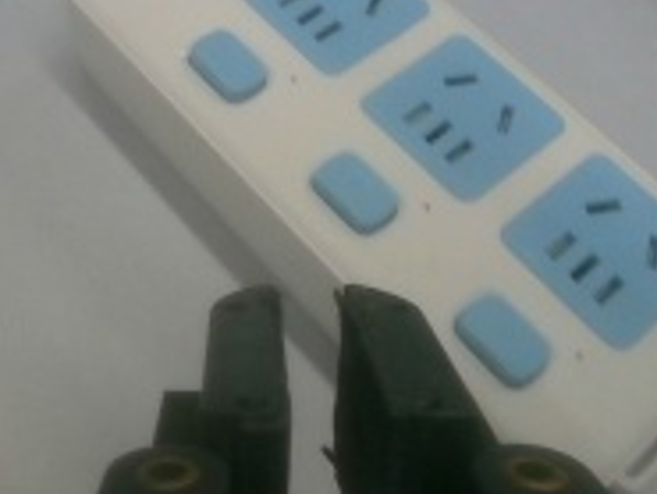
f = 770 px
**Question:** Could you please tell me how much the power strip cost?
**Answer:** I'm sorry, but I can't tell the power strip's price from the photo.

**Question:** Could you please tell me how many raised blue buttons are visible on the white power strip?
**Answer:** There are three raised blue buttons visible.

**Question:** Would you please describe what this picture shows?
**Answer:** The picture shows a white power strip with blue sockets and blue buttons lying on a pale surface, with the dark jaws of a gripper in the foreground.

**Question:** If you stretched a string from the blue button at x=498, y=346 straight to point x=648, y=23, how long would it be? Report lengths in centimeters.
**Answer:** 13.7

